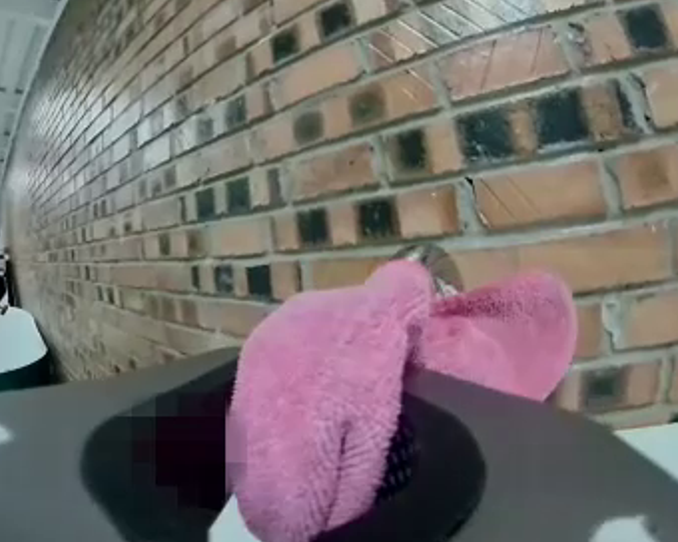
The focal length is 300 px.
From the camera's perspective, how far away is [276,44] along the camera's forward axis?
1.019ft

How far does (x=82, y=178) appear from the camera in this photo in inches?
27.60

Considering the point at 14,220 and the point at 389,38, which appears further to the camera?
the point at 14,220

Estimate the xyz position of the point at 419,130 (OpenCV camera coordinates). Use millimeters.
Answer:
(81, -131, 266)

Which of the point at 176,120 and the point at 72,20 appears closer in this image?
the point at 176,120

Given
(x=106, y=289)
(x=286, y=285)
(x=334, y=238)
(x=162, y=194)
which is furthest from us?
(x=106, y=289)

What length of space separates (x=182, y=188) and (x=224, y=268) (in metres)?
0.163

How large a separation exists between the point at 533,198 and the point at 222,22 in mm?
483

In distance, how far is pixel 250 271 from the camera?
405 mm

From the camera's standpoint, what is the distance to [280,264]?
377 mm

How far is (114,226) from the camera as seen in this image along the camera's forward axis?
60.7 centimetres

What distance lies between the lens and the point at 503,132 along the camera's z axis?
235 millimetres

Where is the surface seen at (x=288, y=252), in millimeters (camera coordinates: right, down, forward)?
(-62, -23, 370)

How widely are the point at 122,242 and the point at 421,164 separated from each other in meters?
0.669

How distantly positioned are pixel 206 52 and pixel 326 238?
366 millimetres

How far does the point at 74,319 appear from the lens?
3.066 feet

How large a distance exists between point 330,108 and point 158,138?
37.6 cm

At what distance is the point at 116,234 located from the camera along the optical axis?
2.000ft

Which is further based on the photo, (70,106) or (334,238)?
(70,106)

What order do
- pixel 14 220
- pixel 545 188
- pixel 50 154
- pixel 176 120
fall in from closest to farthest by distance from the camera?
1. pixel 545 188
2. pixel 176 120
3. pixel 50 154
4. pixel 14 220

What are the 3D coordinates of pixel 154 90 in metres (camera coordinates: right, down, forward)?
(-0.361, -0.346, 0.449)

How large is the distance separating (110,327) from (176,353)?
0.367 m

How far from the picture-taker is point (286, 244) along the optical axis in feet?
1.202
